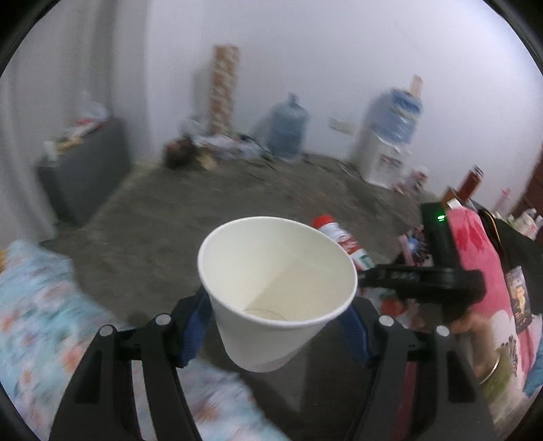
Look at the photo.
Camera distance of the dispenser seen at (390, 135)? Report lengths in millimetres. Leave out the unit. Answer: 1198
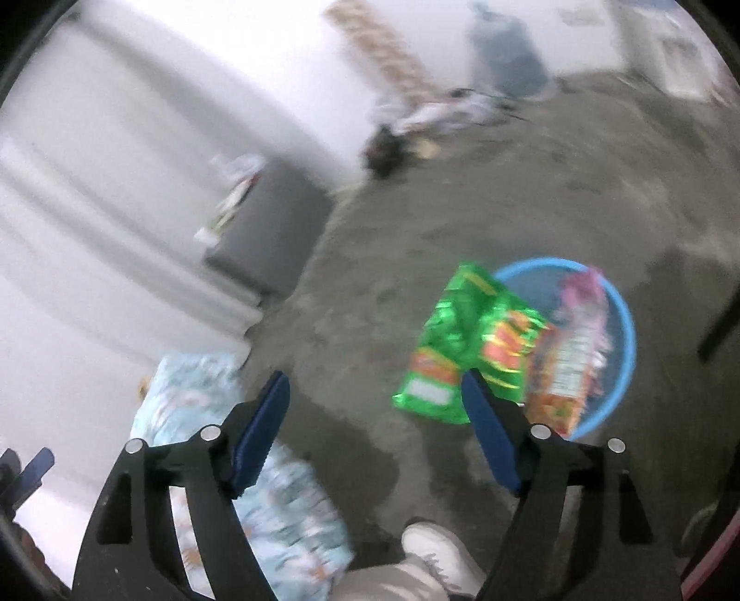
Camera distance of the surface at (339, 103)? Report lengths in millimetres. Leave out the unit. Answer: 1086
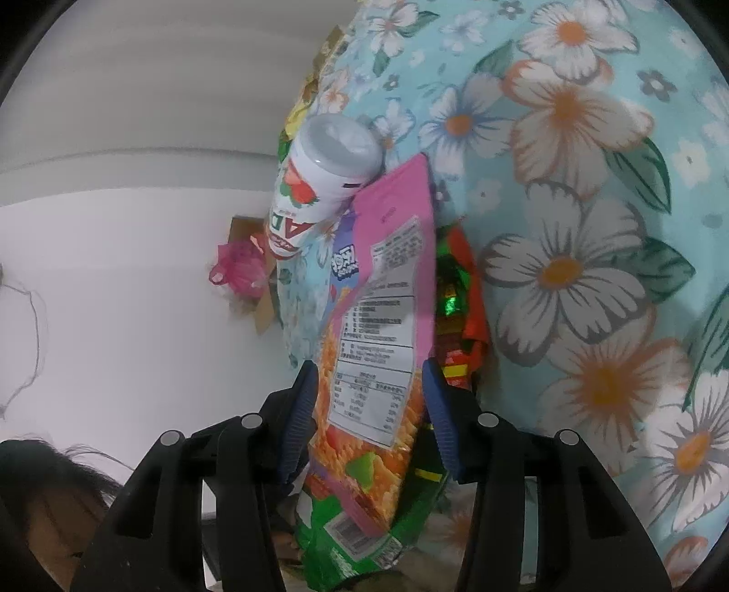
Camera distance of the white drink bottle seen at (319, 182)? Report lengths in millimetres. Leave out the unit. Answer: 190
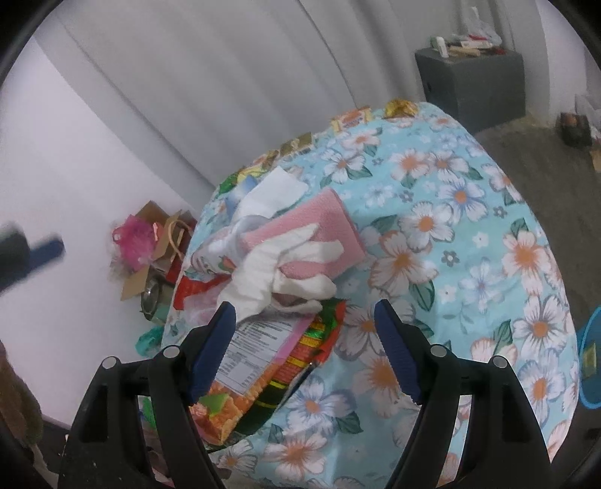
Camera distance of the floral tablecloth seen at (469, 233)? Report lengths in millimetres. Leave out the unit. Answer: 195
